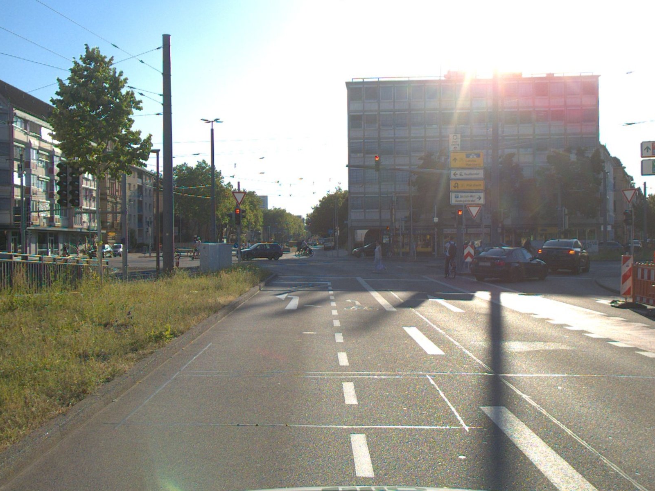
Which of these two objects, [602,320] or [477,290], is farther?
[477,290]

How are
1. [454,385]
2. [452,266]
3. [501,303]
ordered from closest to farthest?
[454,385], [501,303], [452,266]

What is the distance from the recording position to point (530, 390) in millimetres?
6976

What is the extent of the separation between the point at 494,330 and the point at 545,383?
14.3 ft

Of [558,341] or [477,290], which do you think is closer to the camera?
[558,341]

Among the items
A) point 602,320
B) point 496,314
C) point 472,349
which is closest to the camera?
point 472,349

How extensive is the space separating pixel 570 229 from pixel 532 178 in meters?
7.50

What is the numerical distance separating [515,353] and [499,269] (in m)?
17.2

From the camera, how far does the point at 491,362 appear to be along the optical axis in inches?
339

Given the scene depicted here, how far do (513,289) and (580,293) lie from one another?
7.70ft

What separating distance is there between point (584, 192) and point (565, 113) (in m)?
11.1

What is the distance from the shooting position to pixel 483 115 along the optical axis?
3038 inches

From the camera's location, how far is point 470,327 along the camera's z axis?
39.6 feet

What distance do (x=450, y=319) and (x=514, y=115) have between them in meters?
68.3

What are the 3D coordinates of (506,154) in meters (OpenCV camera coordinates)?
(19.62, -9.53, 72.17)

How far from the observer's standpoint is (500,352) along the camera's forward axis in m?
9.45

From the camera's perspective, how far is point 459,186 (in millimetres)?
35967

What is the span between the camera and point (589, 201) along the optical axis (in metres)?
68.5

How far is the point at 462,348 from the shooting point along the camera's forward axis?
9.65 m

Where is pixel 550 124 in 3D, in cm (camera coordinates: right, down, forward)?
(2600, -1348, 7654)

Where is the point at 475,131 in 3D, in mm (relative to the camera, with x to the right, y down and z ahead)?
(17455, -12740, 77213)

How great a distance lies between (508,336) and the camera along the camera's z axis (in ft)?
36.4

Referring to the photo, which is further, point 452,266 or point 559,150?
point 559,150
